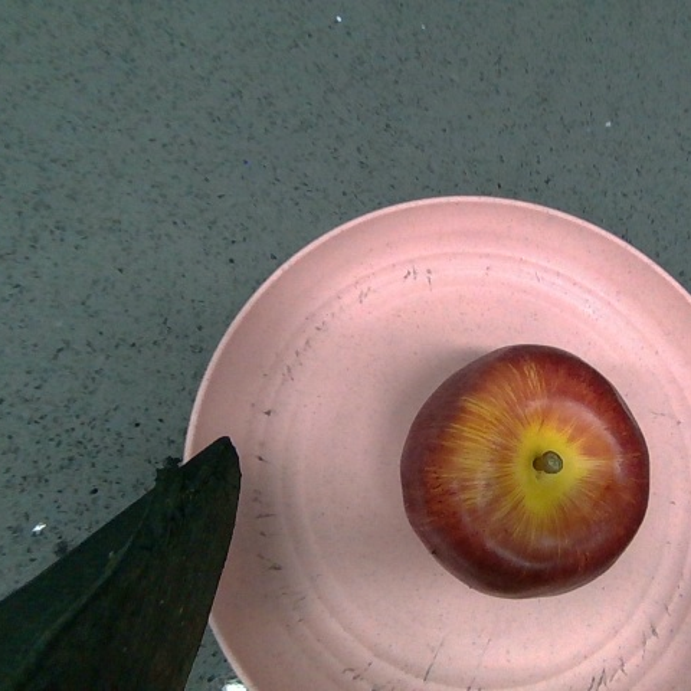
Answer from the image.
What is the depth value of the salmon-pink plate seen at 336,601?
8.2 in
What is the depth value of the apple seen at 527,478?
6.6 in
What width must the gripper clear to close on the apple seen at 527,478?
3.0 in
